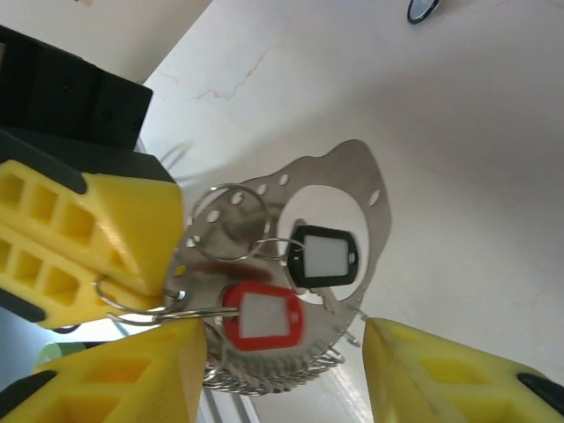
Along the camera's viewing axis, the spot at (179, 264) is 10 cm out.
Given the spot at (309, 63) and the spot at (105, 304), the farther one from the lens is the spot at (309, 63).
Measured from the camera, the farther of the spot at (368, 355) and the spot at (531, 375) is the spot at (368, 355).
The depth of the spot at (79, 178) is 9 cm.
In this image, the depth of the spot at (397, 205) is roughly 29 cm.
